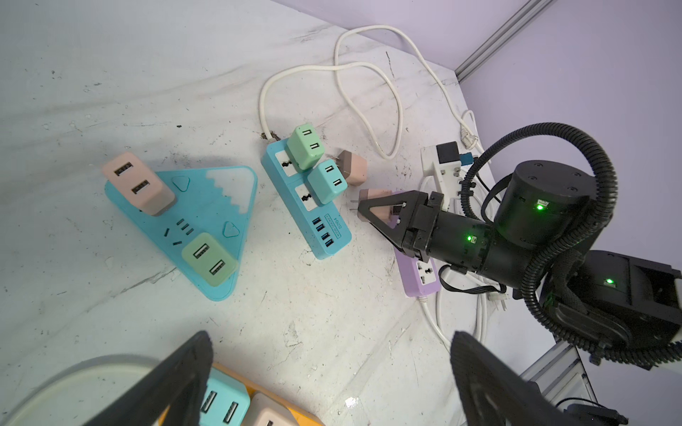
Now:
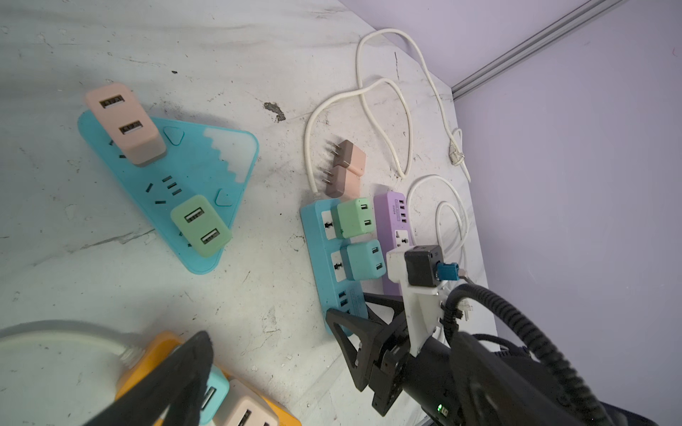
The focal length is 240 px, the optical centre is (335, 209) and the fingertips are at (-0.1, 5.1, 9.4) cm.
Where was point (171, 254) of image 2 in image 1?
[193, 286]
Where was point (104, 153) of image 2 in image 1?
[127, 210]
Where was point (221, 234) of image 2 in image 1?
[227, 264]
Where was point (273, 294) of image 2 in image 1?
[291, 310]
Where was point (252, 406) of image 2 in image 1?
[272, 417]
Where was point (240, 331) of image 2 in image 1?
[264, 348]
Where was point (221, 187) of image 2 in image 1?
[227, 220]
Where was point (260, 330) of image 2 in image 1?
[282, 345]
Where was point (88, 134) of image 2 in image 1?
[113, 197]
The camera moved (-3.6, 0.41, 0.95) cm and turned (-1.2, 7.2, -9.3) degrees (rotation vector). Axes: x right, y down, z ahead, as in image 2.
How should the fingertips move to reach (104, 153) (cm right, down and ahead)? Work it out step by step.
Same point in image 1: (127, 210)
Lens distortion: small
With the camera's turn undone = (127, 210) rotated by (1.2, -7.2, 9.3) degrees = (71, 164)
Parallax in x = 71 - 104 = -33 px
Pixels from centre = 71 - 335 = -264 px
Depth = (focal length · move right - pixels from centre · move ahead) / parallax = (240 · (-3.6) - (-264) · 0.95) / (-33) = (-864 - (-250.8)) / (-33) = -613.2 / (-33) = 18.6 cm
Right of the camera ≈ -18.0 cm
Down from the camera ≈ -4.1 cm
Offset = (right, down, depth) - fingertips = (-18.0, -4.1, 18.6) - (-0.1, 5.1, 9.4) = (-17.9, -9.2, 9.2) cm
Between the fingers? no
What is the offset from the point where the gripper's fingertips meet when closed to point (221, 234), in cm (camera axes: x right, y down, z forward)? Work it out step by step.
Same point in image 1: (227, 264)
Lens distortion: small
With the camera's turn undone = (227, 264) rotated by (1.2, -7.2, 9.3) degrees = (181, 241)
Parallax in x = 181 - 221 = -40 px
Pixels from centre = 181 - 335 = -154 px
Depth = (focal length · move right - pixels from centre · move ahead) / parallax = (240 · (-3.6) - (-154) · 0.95) / (-40) = (-864 - (-146.3)) / (-40) = -717.7 / (-40) = 17.9 cm
Right of the camera ≈ -8.5 cm
Down from the camera ≈ 1.7 cm
Offset = (right, down, depth) - fingertips = (-8.5, 1.7, 17.9) - (-0.1, 5.1, 9.4) = (-8.4, -3.4, 8.5) cm
Between the fingers? no
